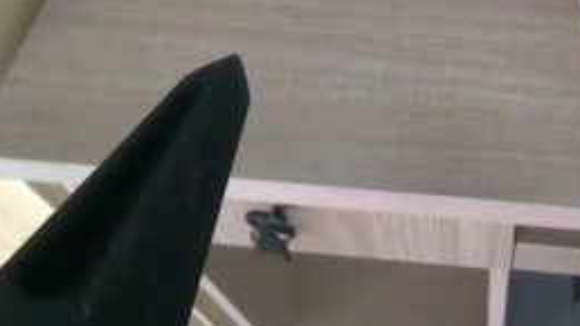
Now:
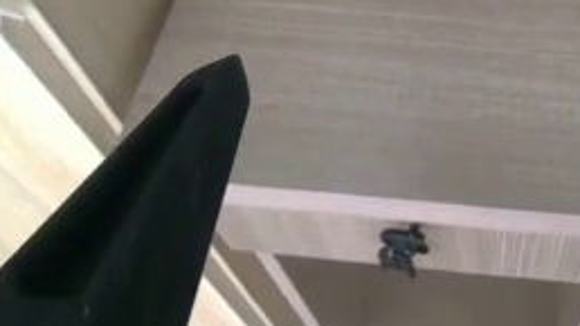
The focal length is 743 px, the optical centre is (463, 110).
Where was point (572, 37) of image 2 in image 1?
[439, 20]
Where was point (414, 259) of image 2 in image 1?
[291, 242]
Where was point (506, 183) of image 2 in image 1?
[357, 162]
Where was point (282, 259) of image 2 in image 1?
hidden
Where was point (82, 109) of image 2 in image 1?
out of view
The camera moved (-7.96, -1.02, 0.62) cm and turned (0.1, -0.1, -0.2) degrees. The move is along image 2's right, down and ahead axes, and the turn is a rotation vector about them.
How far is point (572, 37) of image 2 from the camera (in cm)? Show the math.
Match in image 1: (439, 20)
Lens distortion: small
With the camera's turn undone = (439, 20) rotated by (-0.1, 0.1, 0.2) degrees = (441, 21)
Shift in x = 441 - 572 = -131 px
Pixels from centre = 441 - 463 = -22 px
Depth = (focal length · move right - pixels from centre · move ahead) / shift = (743 · (-7.96) - (-22) · 0.62) / (-131) = (-5914.28 - (-13.64)) / (-131) = -5900.64 / (-131) = 45.0 cm
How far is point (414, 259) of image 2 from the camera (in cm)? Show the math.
Match in image 1: (291, 242)
Lens distortion: small
With the camera's turn undone = (291, 242) rotated by (-0.1, 0.1, 0.2) degrees = (292, 243)
Shift in x = 292 - 414 = -122 px
Pixels from centre = 292 - 463 = -171 px
Depth = (focal length · move right - pixels from centre · move ahead) / shift = (743 · (-7.96) - (-171) · 0.62) / (-122) = (-5914.28 - (-106.02)) / (-122) = -5808.26 / (-122) = 47.6 cm
